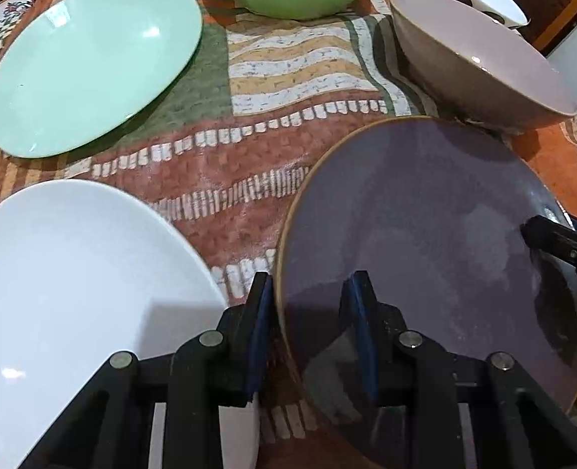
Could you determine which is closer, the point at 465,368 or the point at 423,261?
the point at 465,368

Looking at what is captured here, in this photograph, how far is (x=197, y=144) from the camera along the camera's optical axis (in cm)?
14.9

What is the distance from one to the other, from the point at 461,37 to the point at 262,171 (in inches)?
8.19

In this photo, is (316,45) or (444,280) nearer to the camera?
(444,280)

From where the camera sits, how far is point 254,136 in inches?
5.94

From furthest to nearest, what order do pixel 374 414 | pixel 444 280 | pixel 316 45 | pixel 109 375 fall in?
1. pixel 316 45
2. pixel 444 280
3. pixel 374 414
4. pixel 109 375

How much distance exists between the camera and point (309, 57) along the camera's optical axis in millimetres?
163

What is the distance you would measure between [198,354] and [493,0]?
1.454ft

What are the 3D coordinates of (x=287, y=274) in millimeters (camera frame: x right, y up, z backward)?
(0, -15, -118)

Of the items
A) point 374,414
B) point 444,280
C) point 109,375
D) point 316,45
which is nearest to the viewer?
point 109,375

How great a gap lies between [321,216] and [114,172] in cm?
11.1

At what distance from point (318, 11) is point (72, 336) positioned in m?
0.247

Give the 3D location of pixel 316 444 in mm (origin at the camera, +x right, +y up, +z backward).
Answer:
(9, -90, -108)

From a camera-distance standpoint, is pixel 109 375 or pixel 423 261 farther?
pixel 423 261

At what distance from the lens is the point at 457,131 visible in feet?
0.506

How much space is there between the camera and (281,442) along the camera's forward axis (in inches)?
4.31

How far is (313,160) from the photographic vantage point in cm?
14.5

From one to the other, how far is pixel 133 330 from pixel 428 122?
185mm

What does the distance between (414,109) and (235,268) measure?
0.132 meters

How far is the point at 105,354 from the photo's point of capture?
0.383 feet

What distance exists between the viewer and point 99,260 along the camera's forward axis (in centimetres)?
12.4

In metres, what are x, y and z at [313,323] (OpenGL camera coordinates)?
(0.009, -0.035, -0.117)

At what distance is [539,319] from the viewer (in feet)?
0.430
